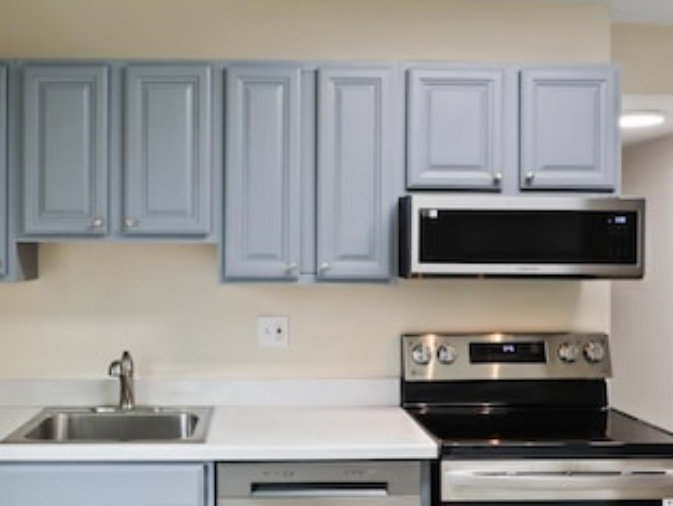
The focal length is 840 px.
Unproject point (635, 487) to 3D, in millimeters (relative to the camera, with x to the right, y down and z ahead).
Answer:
(873, 694, 2564)

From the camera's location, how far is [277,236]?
112 inches

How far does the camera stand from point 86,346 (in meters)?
3.05

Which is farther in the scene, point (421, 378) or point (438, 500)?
point (421, 378)

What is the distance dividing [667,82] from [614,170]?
887mm

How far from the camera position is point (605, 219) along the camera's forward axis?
2.90m

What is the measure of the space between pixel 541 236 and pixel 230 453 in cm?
126

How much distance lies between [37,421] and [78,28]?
1.44 meters

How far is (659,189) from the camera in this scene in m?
4.92

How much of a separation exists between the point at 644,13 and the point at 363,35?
1154 mm

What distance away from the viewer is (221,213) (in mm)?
2826

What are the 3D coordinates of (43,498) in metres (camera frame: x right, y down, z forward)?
(-0.87, 0.73, 2.40)

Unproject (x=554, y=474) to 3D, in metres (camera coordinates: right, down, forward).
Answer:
(0.63, 0.66, 2.54)

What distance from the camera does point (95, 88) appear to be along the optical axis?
9.04 ft

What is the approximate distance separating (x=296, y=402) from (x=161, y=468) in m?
0.77

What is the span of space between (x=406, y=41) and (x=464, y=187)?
2.11ft

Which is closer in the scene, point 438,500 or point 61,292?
point 438,500

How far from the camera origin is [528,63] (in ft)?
10.1

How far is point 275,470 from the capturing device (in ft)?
8.14

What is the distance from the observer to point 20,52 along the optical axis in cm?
301

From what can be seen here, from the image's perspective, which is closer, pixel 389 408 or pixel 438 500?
pixel 438 500
